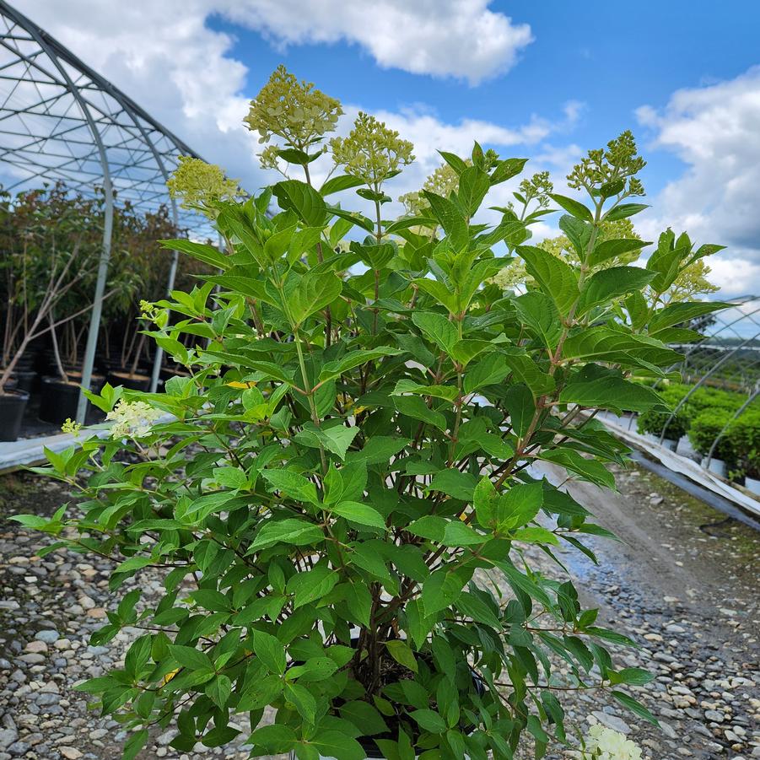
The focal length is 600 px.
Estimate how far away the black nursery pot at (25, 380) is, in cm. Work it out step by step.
Endpoints: (28, 370), (28, 394)
Actual size ≈ 25.9 cm
Apparent size = 394 - 370 = 24 px
Distance from the camera = focal length × actual size / apparent size = 600 × 25.9 / 24 = 647.5 cm
